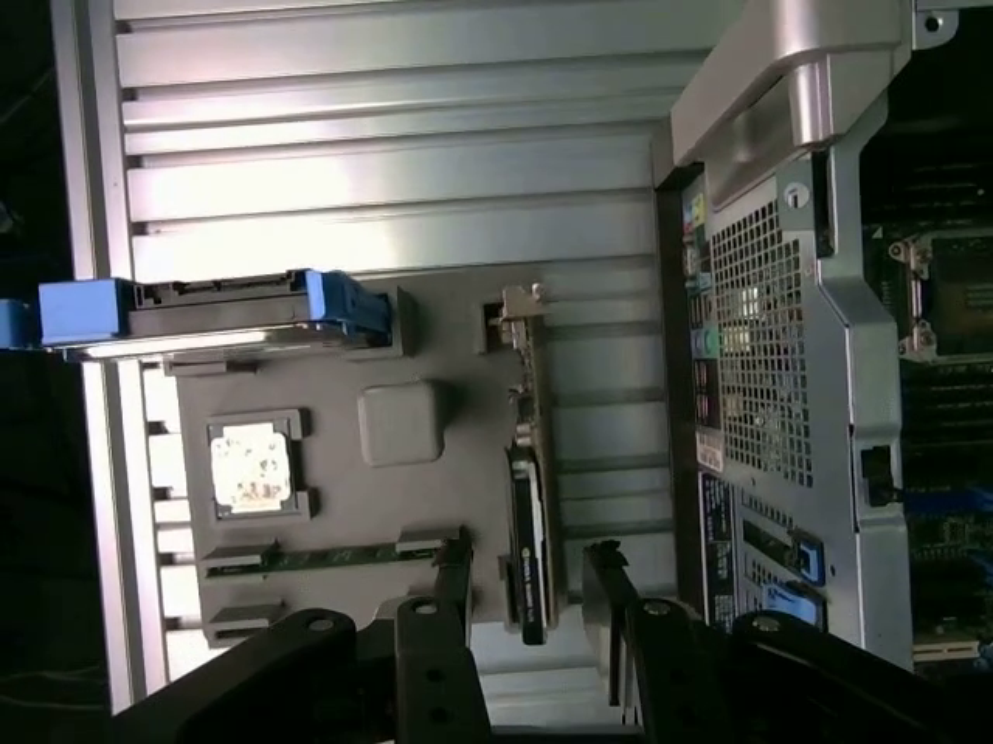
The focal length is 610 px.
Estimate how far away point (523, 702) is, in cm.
36.8
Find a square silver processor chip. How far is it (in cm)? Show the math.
Pixel: (250, 453)
Opposite edges: (247, 425), (254, 512)
Span in the image = sqrt((254 - 247)^2 + (512 - 425)^2) = 87 px
Real span: about 4.9 cm
Distance = focal length * real span / span in the image = 610 * 4.9 / 87 = 34.4 cm
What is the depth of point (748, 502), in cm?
33.2
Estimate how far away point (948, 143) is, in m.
0.339
